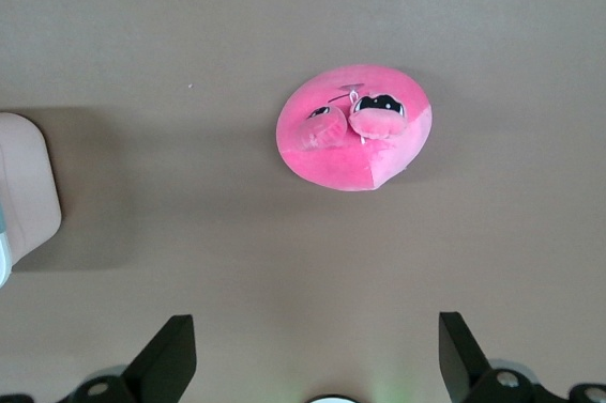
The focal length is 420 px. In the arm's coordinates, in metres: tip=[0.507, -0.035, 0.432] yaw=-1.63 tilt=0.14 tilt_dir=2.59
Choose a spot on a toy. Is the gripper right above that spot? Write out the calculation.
Toy: at (358, 142)
Where the gripper would land: (349, 162)
Offset right in the image ~ 0.009 m
Offset up in the image ~ 0.023 m
Image right, in the arm's axes = (cos(yaw), sin(yaw)) = (cos(-1.63), sin(-1.63)) = (-0.059, -0.998)
Image up, in the arm's axes = (-sin(yaw), cos(yaw)) = (0.998, -0.059)
Move = offset right * image right + offset up * image up = 0.009 * (-0.059, -0.998) + 0.023 * (0.998, -0.059) = (0.022, -0.010) m
New position = tip + move = (0.507, -0.035) + (0.022, -0.010) = (0.529, -0.045) m
Length of the move = sqrt(0.022**2 + (-0.010)**2) = 0.024 m
Lined up (within 0.02 m)? 0.024 >= 0.02, so no
